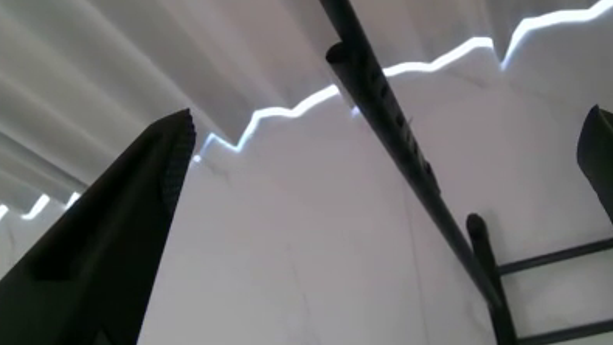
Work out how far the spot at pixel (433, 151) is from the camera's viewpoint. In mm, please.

Estimated at 1193 mm.

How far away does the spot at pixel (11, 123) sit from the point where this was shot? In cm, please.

Somewhere near 140.7 cm.

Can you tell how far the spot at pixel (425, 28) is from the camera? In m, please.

1.246 m from the camera.

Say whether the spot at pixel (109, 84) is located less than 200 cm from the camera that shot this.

yes

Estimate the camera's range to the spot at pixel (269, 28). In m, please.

Around 1.218 m.

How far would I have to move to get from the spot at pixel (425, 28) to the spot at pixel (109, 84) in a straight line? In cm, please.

roughly 81.8 cm

